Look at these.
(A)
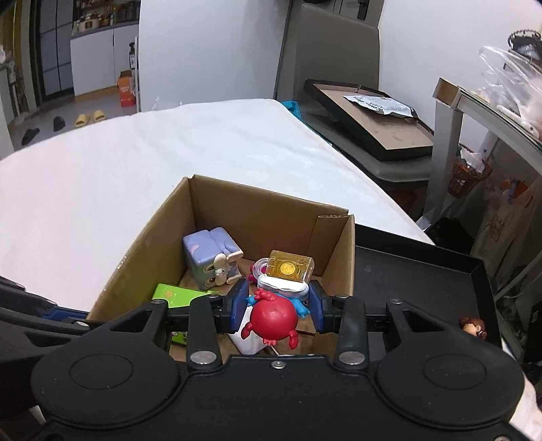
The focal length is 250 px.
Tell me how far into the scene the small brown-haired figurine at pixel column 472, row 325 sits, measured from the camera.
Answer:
8.3 inches
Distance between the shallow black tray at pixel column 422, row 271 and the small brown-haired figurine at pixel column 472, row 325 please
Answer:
4.1 inches
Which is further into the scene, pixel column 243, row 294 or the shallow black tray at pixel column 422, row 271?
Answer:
The shallow black tray at pixel column 422, row 271
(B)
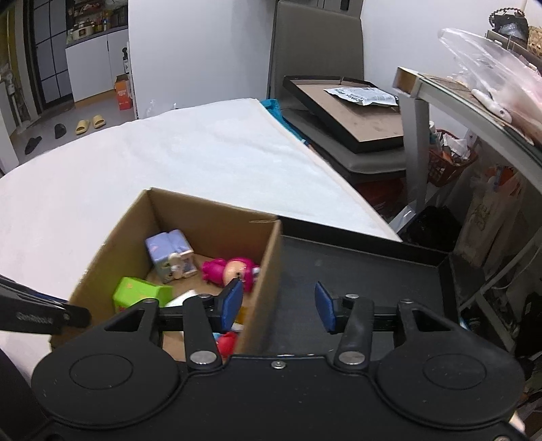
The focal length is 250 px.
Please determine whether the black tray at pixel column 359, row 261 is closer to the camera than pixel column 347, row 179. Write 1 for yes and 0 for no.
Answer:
1
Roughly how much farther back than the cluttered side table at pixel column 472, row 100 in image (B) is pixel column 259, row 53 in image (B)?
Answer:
43.8 inches
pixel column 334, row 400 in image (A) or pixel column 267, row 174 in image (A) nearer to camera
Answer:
Pixel column 334, row 400 in image (A)
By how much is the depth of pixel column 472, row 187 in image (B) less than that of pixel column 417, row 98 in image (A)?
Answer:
9.1 inches
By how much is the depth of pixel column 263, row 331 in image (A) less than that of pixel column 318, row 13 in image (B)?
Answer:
20.9 inches
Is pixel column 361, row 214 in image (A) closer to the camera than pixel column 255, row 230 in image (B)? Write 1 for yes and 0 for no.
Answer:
0
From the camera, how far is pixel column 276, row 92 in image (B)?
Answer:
29.0 inches
